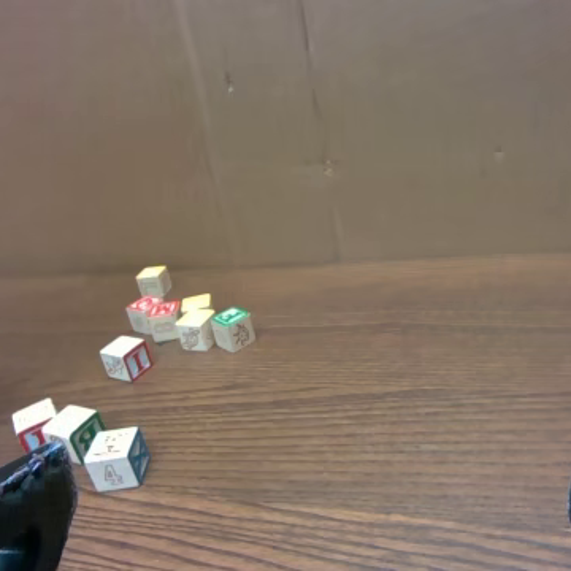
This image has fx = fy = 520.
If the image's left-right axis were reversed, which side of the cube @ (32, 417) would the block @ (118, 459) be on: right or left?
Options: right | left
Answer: left
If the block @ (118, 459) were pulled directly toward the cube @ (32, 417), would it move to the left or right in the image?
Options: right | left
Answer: left
